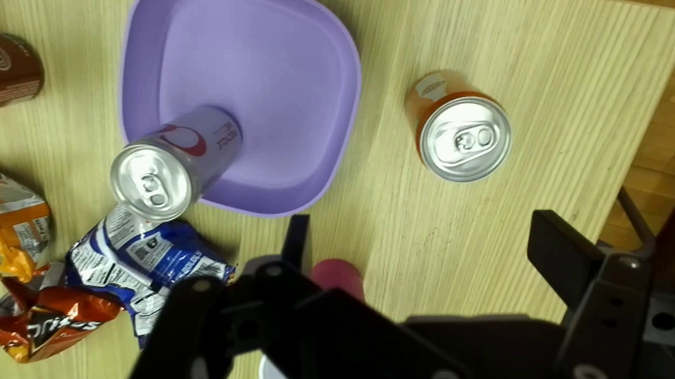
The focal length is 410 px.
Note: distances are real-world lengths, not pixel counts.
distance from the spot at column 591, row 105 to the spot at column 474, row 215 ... 13.2 cm.
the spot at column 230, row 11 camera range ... 31.8 cm.
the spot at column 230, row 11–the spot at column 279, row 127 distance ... 9.8 cm.
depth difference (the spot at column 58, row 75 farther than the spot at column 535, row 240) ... 19.5 cm.
